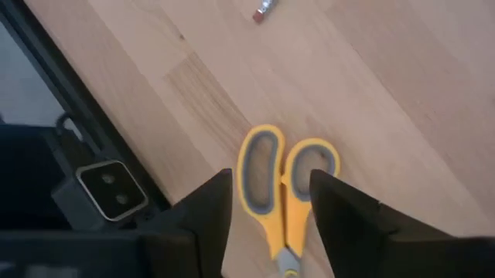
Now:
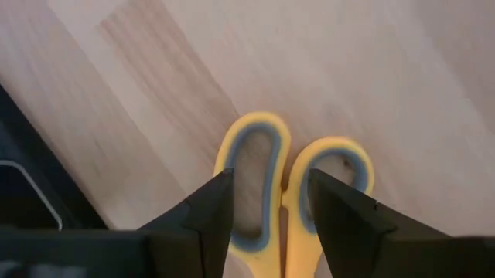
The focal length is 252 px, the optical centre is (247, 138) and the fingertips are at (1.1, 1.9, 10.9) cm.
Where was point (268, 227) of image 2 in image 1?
[273, 198]
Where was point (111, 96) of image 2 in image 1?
[173, 119]
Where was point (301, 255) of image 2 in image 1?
[295, 215]
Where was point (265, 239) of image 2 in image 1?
[271, 205]
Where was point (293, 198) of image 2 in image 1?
[288, 178]
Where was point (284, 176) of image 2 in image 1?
[282, 165]
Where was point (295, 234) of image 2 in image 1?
[291, 201]
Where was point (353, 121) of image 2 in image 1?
[325, 127]
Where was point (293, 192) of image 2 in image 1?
[288, 174]
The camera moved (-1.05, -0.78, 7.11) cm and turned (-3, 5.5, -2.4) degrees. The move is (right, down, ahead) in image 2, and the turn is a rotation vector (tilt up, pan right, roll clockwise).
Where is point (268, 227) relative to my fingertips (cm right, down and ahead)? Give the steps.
Same point in image 1: (273, 198)
Lens distortion: small
With the camera's turn undone = (273, 198) rotated by (3, -5.5, 2.4) degrees = (246, 184)
Shift in y = 184 - 227 = -43 px
Pixels from centre = 184 - 138 = 46 px
Depth = (focal length * move down - pixels from centre * move ahead) / shift = (252 * (-0.78) - 46 * 7.11) / (-43) = (-196.56 - 327.06) / (-43) = -523.62 / (-43) = 12.2 cm
Right of the camera = (x - centre x) * depth / focal length = (268 - 247) * 12.2 / 252 = 1.0 cm
Down from the camera = (y - centre y) * depth / focal length = (227 - 138) * 12.2 / 252 = 4.3 cm
From the fingertips = (right, down, depth) - fingertips = (1.0, 4.3, 12.2) - (1.1, 1.9, 10.9) = (-0.1, 2.4, 1.3) cm
Would the fingertips close on that exact spot? no
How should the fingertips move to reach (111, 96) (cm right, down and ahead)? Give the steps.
Same point in image 1: (173, 119)
Lens distortion: small
With the camera's turn undone = (173, 119) rotated by (3, -5.5, 2.4) degrees = (147, 101)
Shift in x = 147 - 111 = 36 px
Pixels from centre = 147 - 247 = -100 px
Depth = (focal length * move right - pixels from centre * move ahead) / shift = (252 * (-1.05) - (-100) * 7.11) / 36 = (-264.6 - (-711)) / 36 = 446.4 / 36 = 12.4 cm
Right of the camera = (x - centre x) * depth / focal length = (111 - 247) * 12.4 / 252 = -6.7 cm
Down from the camera = (y - centre y) * depth / focal length = (96 - 138) * 12.4 / 252 = -2.1 cm
From the fingertips = (right, down, depth) - fingertips = (-6.7, -2.1, 12.4) - (1.1, 1.9, 10.9) = (-7.8, -4.0, 1.5) cm
Would the fingertips close on that exact spot? no
